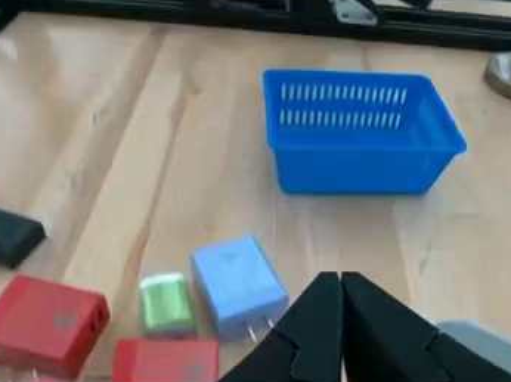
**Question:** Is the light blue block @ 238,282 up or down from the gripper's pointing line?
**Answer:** Down.

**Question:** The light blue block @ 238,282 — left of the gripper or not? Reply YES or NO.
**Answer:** YES.

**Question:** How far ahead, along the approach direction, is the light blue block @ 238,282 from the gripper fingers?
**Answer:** 16 cm.

